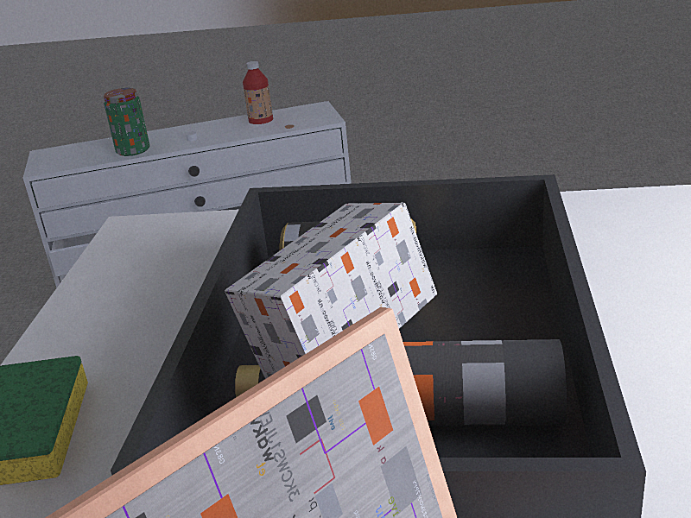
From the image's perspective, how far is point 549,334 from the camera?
676 millimetres

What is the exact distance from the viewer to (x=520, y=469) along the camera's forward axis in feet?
1.460

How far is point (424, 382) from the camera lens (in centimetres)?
55.7

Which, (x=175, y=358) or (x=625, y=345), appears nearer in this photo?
(x=175, y=358)

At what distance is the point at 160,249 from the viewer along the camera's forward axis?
0.886 m

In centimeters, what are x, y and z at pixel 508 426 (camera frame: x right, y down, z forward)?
(11.6, 12.0, 58.2)

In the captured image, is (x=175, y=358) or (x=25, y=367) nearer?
(x=175, y=358)

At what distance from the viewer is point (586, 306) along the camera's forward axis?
0.578m

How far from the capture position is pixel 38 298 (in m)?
2.307

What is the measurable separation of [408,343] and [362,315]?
0.152ft

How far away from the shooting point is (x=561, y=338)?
2.196 feet

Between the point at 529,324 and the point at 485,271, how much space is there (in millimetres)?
97

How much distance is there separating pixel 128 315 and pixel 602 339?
0.441m

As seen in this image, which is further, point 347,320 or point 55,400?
point 55,400

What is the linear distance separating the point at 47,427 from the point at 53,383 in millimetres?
54

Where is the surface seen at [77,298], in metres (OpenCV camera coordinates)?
(-0.266, 0.039, 0.810)

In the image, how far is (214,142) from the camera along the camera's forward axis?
205.0cm

